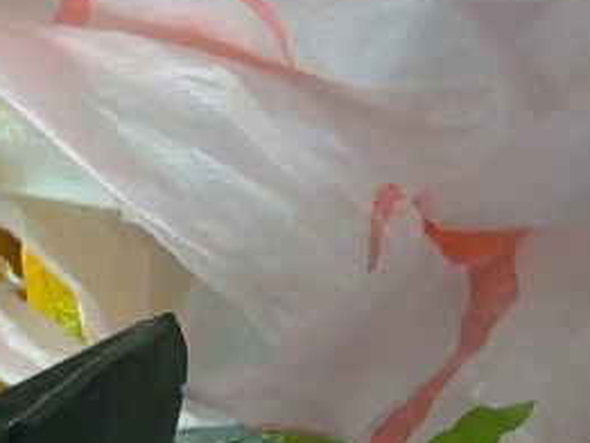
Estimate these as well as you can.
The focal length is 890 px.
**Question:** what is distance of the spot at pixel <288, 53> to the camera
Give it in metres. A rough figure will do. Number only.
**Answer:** 0.15

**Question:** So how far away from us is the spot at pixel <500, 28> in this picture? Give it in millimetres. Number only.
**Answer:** 142

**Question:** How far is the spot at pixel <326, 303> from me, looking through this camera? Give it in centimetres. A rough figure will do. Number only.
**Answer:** 15

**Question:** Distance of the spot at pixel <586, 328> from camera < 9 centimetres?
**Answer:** Nope.

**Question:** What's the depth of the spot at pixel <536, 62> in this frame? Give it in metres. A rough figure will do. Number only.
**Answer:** 0.14

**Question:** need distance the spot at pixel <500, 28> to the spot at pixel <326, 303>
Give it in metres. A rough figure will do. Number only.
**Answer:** 0.05

